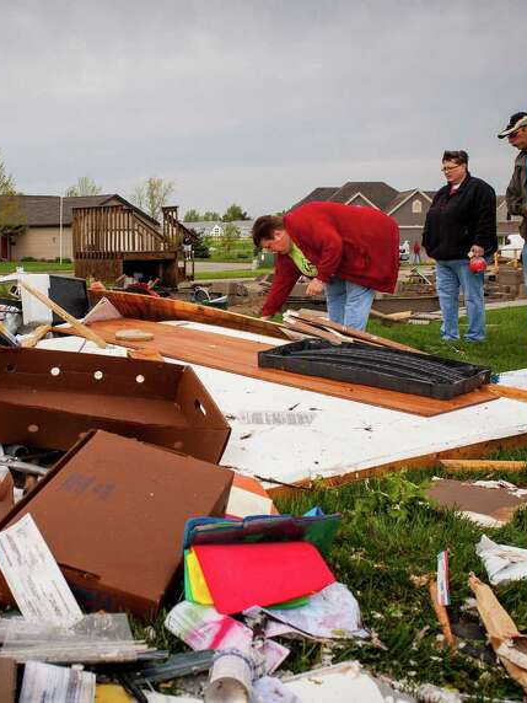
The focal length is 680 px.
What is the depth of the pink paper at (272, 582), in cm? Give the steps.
Opposite edges: (204, 579), (334, 575)
True size ≈ 35.7 cm
Size in pixels = √((334 − 204)² + (579 − 575)²) = 130 px
Distance from the camera = focal length × true size ÷ size in pixels = 680 × 35.7 ÷ 130 = 186.7 cm
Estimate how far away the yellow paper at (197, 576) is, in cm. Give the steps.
Opposite edges: (189, 550), (209, 606)
True size ≈ 16.1 cm
Size in pixels = √((209 − 189)² + (606 − 550)²) = 59 px
Distance from the camera = focal length × true size ÷ size in pixels = 680 × 16.1 ÷ 59 = 185.6 cm
